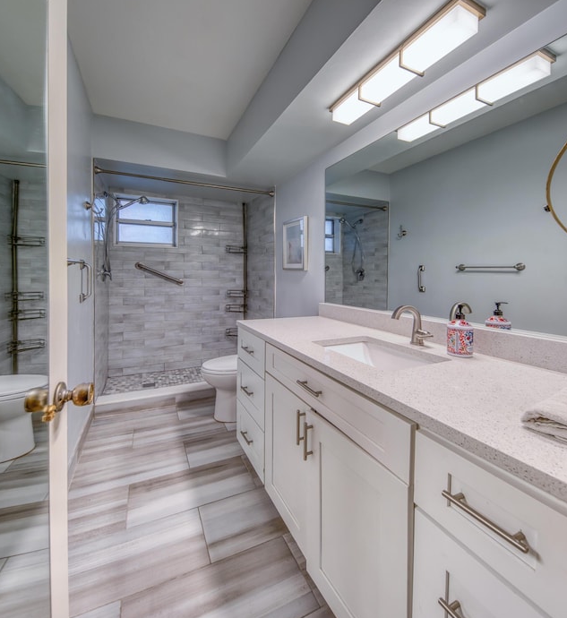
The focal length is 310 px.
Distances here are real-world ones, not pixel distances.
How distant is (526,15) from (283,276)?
2.14 meters

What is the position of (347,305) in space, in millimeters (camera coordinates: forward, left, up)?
(2007, -423, 20)

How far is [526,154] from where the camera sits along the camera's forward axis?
1.08 meters

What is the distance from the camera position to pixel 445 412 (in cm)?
65

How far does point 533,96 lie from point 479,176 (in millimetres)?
280

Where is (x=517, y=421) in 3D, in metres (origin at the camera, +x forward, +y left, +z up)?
(0.61, -0.47, -0.23)

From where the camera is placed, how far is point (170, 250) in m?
3.52

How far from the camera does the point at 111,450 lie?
1976 millimetres

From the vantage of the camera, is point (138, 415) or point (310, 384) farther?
point (138, 415)

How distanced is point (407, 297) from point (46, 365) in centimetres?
149

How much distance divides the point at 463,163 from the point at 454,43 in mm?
424

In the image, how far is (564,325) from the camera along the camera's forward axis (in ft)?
3.28

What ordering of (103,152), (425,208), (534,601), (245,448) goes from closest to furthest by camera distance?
(534,601), (425,208), (245,448), (103,152)

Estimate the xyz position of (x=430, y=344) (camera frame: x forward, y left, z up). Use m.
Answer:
(1.35, -0.65, -0.16)

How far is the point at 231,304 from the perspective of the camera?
152 inches

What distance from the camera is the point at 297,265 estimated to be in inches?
101

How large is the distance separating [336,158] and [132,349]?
283 cm

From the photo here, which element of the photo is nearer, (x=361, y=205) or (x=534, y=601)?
(x=534, y=601)

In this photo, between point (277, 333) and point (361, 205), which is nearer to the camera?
point (277, 333)

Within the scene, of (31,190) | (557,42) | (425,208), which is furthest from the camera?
(425,208)

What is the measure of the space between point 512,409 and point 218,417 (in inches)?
82.6

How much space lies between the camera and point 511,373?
3.07 ft

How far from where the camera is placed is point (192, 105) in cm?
227
